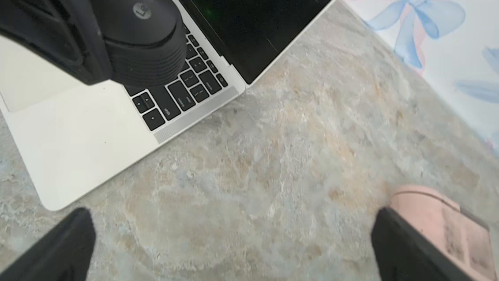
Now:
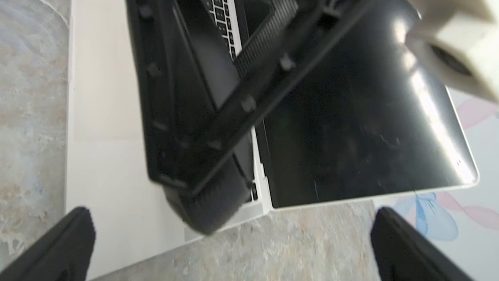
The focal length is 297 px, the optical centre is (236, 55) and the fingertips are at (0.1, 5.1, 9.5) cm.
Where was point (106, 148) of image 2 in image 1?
[44, 106]
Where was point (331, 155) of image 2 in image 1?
[268, 8]
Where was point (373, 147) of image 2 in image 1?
out of view
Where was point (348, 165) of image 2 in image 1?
[284, 4]
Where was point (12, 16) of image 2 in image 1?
out of view
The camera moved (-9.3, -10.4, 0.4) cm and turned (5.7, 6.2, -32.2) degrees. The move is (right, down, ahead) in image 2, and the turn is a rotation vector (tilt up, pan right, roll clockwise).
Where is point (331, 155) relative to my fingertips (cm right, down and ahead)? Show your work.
Same point in image 1: (268, 8)
Lens distortion: small, but non-square pixels can throw off triangulation
Depth ≈ 33.2 cm
Right of the camera ≈ 10.6 cm
Down from the camera ≈ 10.5 cm
From the fingertips = (right, down, depth) - fingertips = (10.6, 10.5, 33.2) - (0.1, 5.1, 9.5) = (10.5, 5.4, 23.7) cm
Between the fingers? no
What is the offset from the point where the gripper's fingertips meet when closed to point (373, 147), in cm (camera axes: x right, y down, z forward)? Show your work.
Same point in image 1: out of view, so can't triangulate
Depth ≈ 31.7 cm
Right of the camera ≈ 14.7 cm
Down from the camera ≈ 9.3 cm
From the fingertips = (right, down, depth) - fingertips = (14.7, 9.3, 31.7) - (0.1, 5.1, 9.5) = (14.6, 4.2, 22.2) cm
Between the fingers? no
